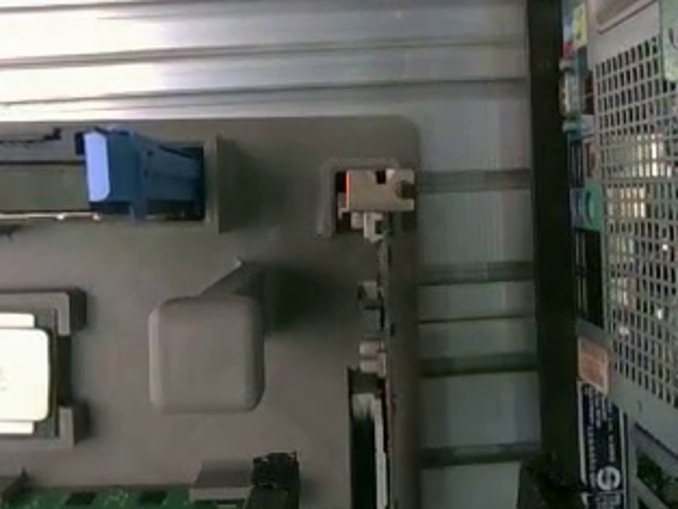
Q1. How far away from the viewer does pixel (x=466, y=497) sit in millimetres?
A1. 377 mm

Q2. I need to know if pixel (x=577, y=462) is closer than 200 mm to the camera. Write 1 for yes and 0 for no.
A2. 0

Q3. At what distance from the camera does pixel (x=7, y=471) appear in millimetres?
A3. 369 mm

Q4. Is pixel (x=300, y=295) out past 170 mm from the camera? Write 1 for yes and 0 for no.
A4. 1

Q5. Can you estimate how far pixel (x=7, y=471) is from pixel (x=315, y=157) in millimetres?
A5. 186 mm

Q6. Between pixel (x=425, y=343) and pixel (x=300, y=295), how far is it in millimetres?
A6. 59 mm

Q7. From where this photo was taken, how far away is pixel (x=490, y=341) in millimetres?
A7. 373 mm

